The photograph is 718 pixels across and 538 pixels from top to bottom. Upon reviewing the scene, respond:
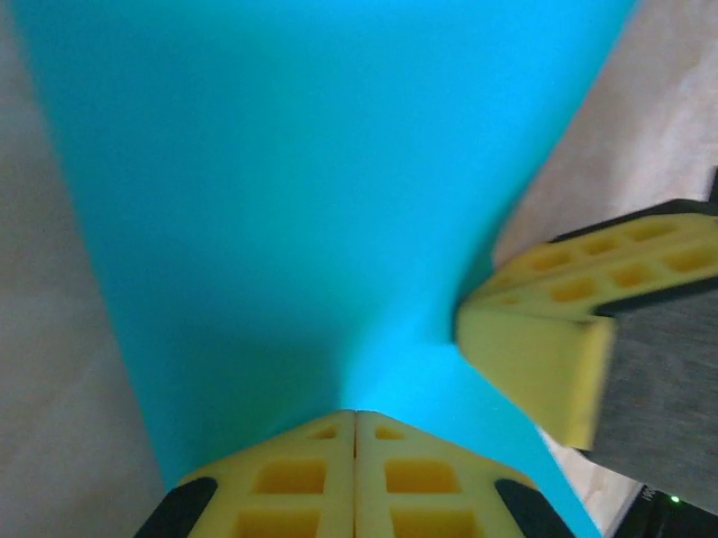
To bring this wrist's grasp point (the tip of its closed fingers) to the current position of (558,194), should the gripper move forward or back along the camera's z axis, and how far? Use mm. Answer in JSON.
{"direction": "forward", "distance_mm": 47}

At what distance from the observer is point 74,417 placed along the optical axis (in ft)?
0.205

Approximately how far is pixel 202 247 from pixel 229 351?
0.019 m

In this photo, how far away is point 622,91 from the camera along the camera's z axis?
15.4cm

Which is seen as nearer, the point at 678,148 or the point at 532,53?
the point at 532,53

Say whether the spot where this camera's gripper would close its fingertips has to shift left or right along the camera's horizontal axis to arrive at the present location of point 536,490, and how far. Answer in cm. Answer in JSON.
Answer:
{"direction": "right", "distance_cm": 2.5}

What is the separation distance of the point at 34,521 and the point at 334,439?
0.045 m

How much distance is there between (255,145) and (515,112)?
77 mm

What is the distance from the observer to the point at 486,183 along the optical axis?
113 millimetres

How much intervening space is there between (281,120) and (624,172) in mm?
157

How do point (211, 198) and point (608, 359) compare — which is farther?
point (608, 359)

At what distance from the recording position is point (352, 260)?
87 mm

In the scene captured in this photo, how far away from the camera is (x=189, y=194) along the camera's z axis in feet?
0.210

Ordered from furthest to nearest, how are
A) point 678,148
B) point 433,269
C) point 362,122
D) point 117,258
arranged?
point 678,148 > point 433,269 > point 362,122 > point 117,258

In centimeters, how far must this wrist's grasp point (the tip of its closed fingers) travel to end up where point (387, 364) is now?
1.7

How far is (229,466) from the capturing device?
6.8 centimetres

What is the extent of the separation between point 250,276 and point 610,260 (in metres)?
0.084

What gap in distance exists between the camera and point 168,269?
6.5 centimetres

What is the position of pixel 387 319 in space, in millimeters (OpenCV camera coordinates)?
(8, 11, 99)

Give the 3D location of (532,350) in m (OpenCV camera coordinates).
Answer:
(0.040, 0.017, 0.097)

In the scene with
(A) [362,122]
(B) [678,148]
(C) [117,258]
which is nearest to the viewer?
(C) [117,258]

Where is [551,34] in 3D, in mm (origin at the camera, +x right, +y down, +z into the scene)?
(53, -63, 116)

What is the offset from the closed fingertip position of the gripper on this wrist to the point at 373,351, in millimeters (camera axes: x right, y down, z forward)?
(4, -17, 4)

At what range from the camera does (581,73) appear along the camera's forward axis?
0.133 meters

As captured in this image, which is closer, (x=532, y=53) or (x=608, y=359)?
(x=608, y=359)

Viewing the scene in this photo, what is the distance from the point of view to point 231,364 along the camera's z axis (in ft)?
0.246

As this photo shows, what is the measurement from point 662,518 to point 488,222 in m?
0.358
